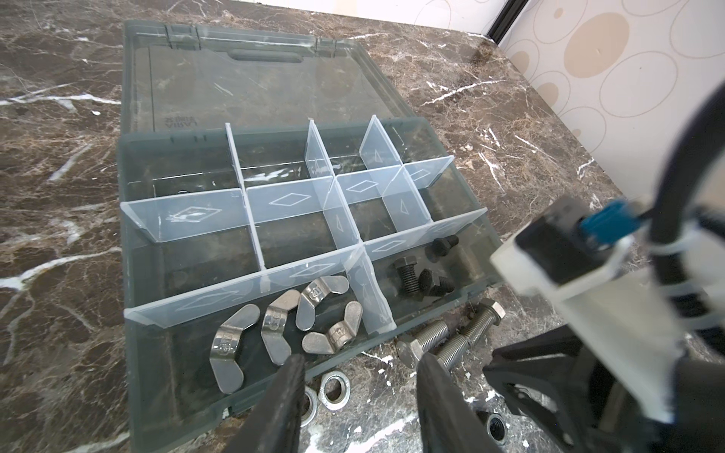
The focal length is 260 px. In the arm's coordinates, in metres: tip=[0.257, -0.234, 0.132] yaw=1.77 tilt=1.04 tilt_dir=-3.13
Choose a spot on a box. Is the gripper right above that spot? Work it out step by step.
Box: at (164, 376)
Going straight down, the gripper lands at: (320, 380)
Gap right in the image ≈ -0.095 m
Gap up in the image ≈ 0.003 m
Image right, in the arm's axes = (cos(yaw), sin(yaw)) = (cos(1.77), sin(1.77)) = (-0.198, 0.980)
Image up, in the arm's axes = (-sin(yaw), cos(yaw)) = (-0.980, -0.198)
Move = gap right × image right + gap up × image up = -0.095 × (-0.198, 0.980) + 0.003 × (-0.980, -0.198) = (0.016, -0.094) m
New position = tip + move = (0.257, -0.234) + (0.016, -0.094) = (0.273, -0.328) m
Distance to move = √(0.016² + (-0.094)²) = 0.095 m
Lined up (within 0.02 m)? 0.095 ≥ 0.02, so no
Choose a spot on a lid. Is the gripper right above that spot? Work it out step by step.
Lid: at (251, 90)
Going straight down, the gripper lands at: (320, 380)
Gap right in the image ≈ -0.099 m
Gap up in the image ≈ 0.293 m
Image right, in the arm's axes = (cos(yaw), sin(yaw)) = (cos(1.77), sin(1.77)) = (-0.198, 0.980)
Image up, in the arm's axes = (-sin(yaw), cos(yaw)) = (-0.980, -0.198)
Move = gap right × image right + gap up × image up = -0.099 × (-0.198, 0.980) + 0.293 × (-0.980, -0.198) = (-0.268, -0.155) m
New position = tip + move = (0.257, -0.234) + (-0.268, -0.155) = (-0.011, -0.389) m
Distance to move = √((-0.268)² + (-0.155)²) = 0.310 m
Lined up (within 0.02 m)? 0.310 ≥ 0.02, so no
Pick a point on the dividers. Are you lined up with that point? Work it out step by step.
Dividers: at (290, 200)
Going straight down, the gripper lands at: (320, 380)
Gap right in the image ≈ -0.033 m
Gap up in the image ≈ 0.128 m
Image right, in the arm's axes = (cos(yaw), sin(yaw)) = (cos(1.77), sin(1.77)) = (-0.198, 0.980)
Image up, in the arm's axes = (-sin(yaw), cos(yaw)) = (-0.980, -0.198)
Move = gap right × image right + gap up × image up = -0.033 × (-0.198, 0.980) + 0.128 × (-0.980, -0.198) = (-0.119, -0.058) m
New position = tip + move = (0.257, -0.234) + (-0.119, -0.058) = (0.138, -0.292) m
Distance to move = √((-0.119)² + (-0.058)²) = 0.132 m
Lined up (within 0.02 m)? 0.132 ≥ 0.02, so no
